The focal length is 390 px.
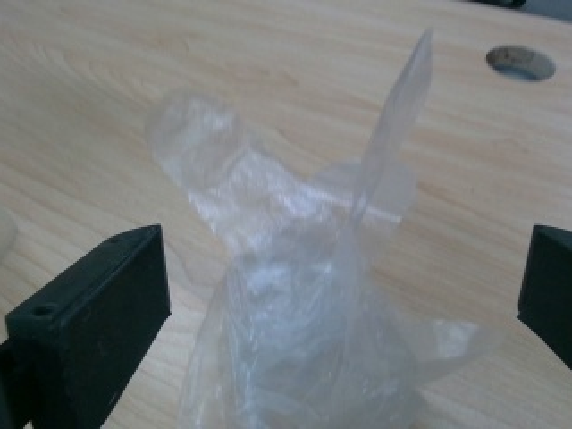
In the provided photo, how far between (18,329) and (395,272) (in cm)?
15.3

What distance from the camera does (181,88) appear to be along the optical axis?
287 mm

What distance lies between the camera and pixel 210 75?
29.5cm

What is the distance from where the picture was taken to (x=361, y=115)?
256 millimetres

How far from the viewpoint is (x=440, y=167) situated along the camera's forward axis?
0.223 m

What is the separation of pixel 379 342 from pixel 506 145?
6.04 inches

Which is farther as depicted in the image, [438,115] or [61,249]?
[438,115]

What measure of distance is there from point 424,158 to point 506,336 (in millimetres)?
111

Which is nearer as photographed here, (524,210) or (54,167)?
(524,210)

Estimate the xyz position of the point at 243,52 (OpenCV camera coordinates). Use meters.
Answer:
(-0.033, -0.130, 0.313)

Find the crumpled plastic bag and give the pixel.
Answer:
[308,295]

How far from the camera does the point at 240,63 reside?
0.999 ft

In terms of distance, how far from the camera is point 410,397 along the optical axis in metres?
0.146

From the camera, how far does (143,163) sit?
24.0cm

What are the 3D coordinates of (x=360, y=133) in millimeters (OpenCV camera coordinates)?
(48, -52, 246)

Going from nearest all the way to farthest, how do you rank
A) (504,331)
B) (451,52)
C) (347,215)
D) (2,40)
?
1. (504,331)
2. (347,215)
3. (451,52)
4. (2,40)

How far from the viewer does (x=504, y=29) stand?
12.48 inches

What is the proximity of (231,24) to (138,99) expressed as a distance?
12.2cm
